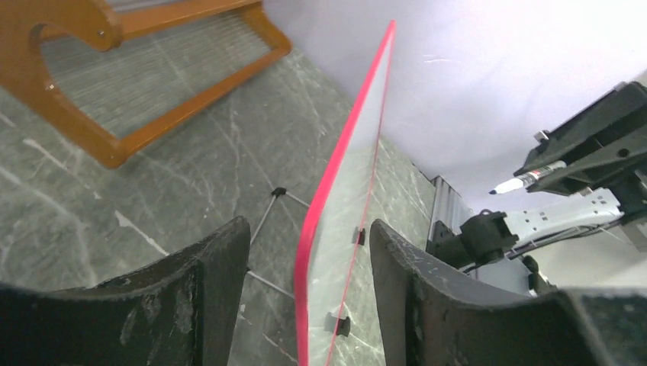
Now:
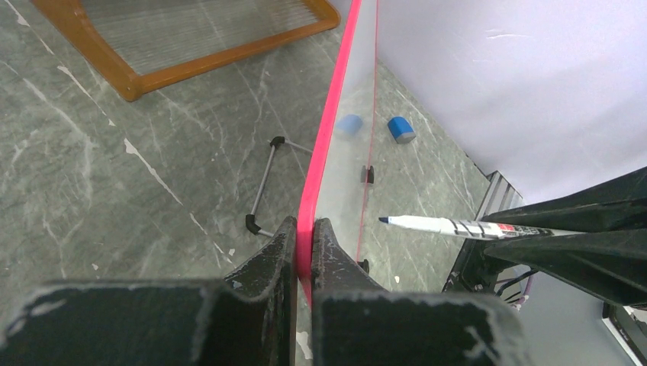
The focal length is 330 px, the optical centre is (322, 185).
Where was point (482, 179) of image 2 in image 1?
[429, 185]
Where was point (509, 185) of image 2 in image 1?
[449, 187]
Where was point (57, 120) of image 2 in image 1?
[39, 204]
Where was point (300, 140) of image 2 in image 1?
[278, 179]
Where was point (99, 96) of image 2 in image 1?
[77, 167]
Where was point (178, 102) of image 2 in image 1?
[159, 160]
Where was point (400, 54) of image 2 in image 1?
[347, 75]
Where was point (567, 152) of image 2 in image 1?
[494, 157]
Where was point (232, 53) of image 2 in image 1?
[202, 99]
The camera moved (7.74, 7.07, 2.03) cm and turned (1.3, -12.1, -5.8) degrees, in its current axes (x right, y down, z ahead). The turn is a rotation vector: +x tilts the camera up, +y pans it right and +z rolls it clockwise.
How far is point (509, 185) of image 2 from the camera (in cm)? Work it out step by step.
Match in image 1: (449, 187)
Lens distortion: small
With the camera's turn undone = (449, 187) rotated by (-1.3, 12.1, 5.8) degrees = (536, 213)
Parallax in y = 213 − 185 = 28 px
Pixels from centre = 213 − 185 = 28 px
Depth = (focal length × move down − pixels from centre × move ahead) ÷ parallax = (330 × 7.07 − 28 × 2.03) ÷ 28 = (2333.1 − 56.84) ÷ 28 = 2276.26 ÷ 28 = 81.3 cm
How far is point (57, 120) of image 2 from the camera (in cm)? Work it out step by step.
Match in image 1: (39, 204)
Lens distortion: small
With the camera's turn undone = (39, 204) rotated by (-1.3, 12.1, 5.8) degrees = (142, 187)
Parallax in x = 142 − 57 = 85 px
Pixels from centre = 142 − 322 = -180 px
Depth = (focal length × move right − pixels from centre × move ahead) ÷ parallax = (330 × 7.74 − (-180) × 2.03) ÷ 85 = (2554.2 − (-365.4)) ÷ 85 = 2919.6 ÷ 85 = 34.3 cm
